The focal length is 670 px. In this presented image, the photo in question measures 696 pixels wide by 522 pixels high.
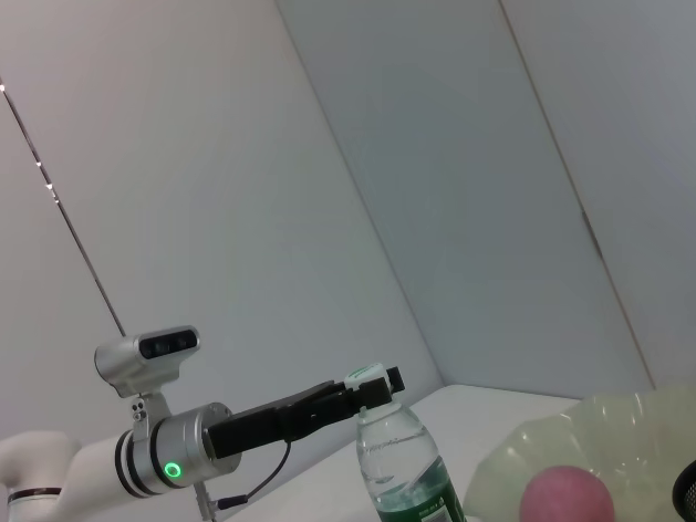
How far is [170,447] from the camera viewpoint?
50.6 cm

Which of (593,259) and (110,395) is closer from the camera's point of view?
(593,259)

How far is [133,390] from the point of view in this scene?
0.530m

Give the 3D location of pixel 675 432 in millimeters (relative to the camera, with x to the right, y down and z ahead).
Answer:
(261, 137, 536)

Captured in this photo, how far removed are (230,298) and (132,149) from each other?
0.743 feet

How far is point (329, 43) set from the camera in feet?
2.888

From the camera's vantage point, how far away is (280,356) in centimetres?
91.0

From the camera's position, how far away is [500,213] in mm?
722

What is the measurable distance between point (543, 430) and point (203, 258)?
49.3 cm

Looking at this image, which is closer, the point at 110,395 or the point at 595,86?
the point at 595,86

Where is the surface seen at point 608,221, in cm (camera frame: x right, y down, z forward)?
(23.2, -3.5, 60.1)

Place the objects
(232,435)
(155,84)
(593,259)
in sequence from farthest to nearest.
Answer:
(155,84) > (593,259) > (232,435)

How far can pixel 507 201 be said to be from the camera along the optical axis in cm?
70.5

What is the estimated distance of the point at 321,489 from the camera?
2.646 ft

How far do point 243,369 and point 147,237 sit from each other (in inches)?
8.37

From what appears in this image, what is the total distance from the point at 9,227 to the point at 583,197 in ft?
2.093

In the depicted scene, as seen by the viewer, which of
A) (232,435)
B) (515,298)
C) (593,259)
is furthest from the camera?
(515,298)

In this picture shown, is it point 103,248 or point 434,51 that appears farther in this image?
point 103,248

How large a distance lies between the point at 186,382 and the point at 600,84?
595 mm

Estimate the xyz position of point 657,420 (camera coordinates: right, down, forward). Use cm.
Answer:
(25.4, 13.1, 55.1)

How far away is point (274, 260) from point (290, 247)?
3.0 cm

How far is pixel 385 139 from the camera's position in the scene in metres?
0.857

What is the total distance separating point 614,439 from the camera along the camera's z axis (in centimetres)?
56.5
